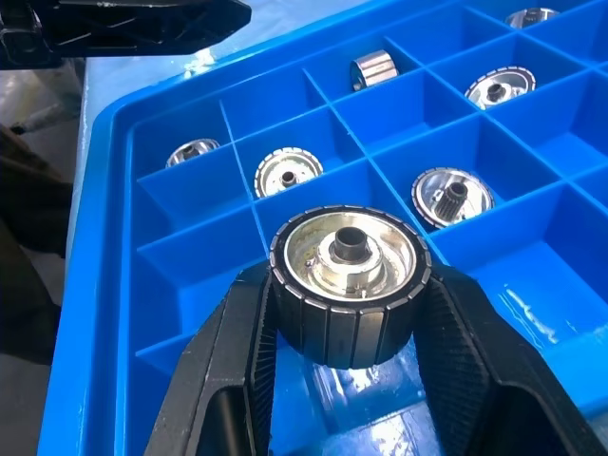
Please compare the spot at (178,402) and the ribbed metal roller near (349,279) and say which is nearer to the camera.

the spot at (178,402)

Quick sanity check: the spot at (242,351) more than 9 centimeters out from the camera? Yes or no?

no

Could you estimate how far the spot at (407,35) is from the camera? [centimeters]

22.2 centimeters

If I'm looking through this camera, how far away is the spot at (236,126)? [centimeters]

22.3 centimeters

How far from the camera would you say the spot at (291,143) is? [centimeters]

19.6 centimeters

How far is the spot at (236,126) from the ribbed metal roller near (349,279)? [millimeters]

168 millimeters

